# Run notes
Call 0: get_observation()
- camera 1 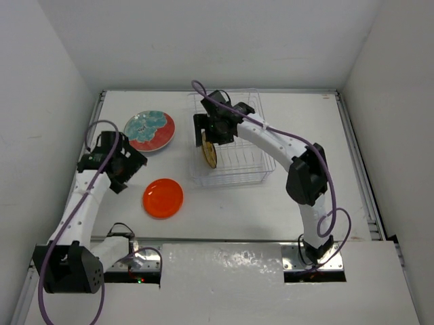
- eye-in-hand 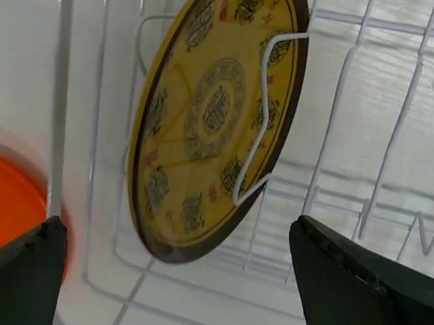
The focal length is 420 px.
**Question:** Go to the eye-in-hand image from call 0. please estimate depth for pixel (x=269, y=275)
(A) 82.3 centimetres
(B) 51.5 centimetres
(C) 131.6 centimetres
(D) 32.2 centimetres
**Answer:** D

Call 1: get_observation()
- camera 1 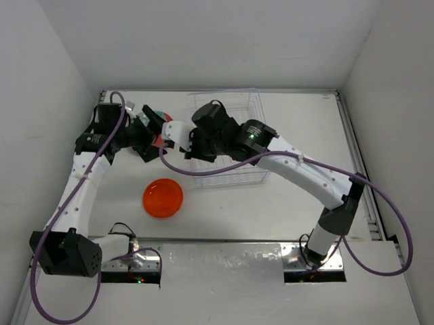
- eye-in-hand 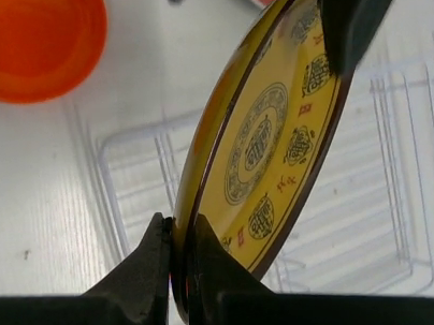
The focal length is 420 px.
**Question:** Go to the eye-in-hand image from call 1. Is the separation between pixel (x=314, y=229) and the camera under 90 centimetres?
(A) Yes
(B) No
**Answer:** A

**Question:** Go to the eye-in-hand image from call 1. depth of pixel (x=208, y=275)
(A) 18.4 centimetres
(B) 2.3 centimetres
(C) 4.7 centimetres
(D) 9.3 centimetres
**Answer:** D

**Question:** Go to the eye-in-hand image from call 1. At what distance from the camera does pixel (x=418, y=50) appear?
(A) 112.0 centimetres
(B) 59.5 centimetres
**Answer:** B

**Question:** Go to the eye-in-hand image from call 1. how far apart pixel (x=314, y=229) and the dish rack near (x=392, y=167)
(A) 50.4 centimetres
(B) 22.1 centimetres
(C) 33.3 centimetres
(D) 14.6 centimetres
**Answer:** D

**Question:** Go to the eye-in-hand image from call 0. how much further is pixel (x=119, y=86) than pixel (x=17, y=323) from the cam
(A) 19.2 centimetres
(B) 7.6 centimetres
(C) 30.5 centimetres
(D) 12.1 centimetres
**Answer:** A

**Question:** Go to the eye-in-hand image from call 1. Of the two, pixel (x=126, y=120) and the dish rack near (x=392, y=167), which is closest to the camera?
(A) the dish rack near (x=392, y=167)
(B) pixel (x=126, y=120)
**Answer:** B

